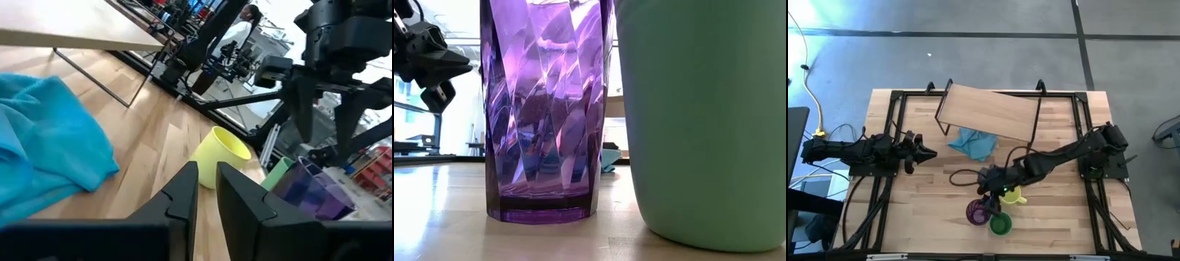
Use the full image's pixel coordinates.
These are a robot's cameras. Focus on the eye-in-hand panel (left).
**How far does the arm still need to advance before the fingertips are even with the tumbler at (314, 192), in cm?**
About 14.9 cm

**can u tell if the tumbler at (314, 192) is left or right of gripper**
Right

